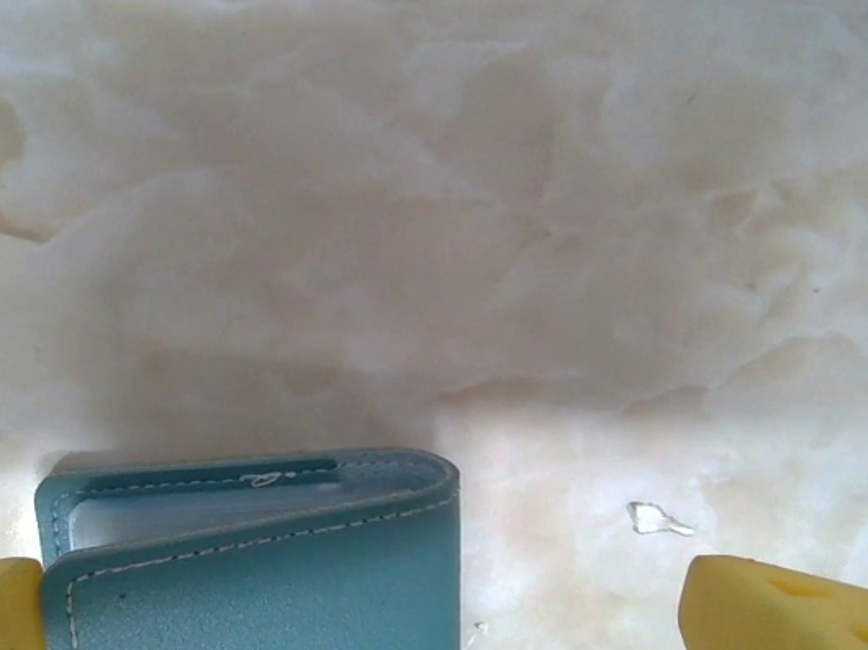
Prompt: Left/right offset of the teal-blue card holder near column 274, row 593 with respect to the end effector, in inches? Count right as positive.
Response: -0.6

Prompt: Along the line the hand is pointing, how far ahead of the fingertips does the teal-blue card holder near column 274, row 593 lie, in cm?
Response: 0.5

